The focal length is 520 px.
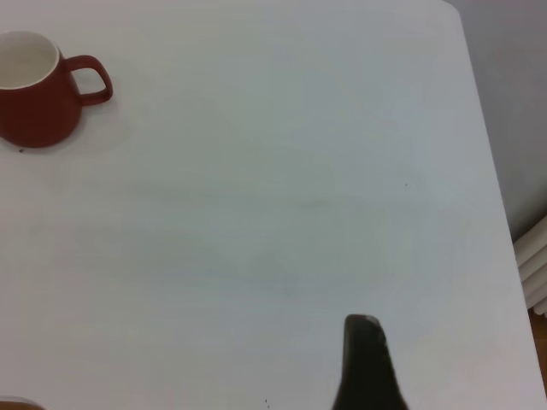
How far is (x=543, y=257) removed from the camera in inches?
47.43

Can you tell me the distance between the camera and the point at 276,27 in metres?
0.671

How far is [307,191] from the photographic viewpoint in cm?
54.9

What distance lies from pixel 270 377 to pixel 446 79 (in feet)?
1.406

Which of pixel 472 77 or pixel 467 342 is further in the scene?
pixel 472 77

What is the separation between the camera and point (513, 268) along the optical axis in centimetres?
52.6

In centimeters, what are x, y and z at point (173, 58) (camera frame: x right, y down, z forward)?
(-11.4, -18.1, 62.7)

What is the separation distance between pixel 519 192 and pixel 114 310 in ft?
3.054

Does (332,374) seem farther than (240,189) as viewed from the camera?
No

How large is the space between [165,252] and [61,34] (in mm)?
319

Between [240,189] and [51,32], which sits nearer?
[240,189]

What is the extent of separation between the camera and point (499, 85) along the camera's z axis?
836 mm

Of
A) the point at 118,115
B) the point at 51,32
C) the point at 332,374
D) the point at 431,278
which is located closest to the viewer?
the point at 332,374

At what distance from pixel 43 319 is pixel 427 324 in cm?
34.6

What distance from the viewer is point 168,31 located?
64.9 cm

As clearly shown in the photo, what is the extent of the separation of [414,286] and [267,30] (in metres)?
0.372

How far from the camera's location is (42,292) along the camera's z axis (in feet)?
1.537

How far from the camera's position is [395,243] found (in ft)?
1.730

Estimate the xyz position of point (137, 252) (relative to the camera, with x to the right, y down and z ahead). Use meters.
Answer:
(-0.125, 0.041, 0.497)

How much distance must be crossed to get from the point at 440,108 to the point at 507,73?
265mm

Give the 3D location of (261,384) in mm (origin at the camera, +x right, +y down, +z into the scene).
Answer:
(-7, 150, 446)

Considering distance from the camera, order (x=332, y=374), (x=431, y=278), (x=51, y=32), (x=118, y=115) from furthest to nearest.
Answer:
(x=51, y=32) > (x=118, y=115) > (x=431, y=278) > (x=332, y=374)

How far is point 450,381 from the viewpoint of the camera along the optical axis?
46.3 centimetres
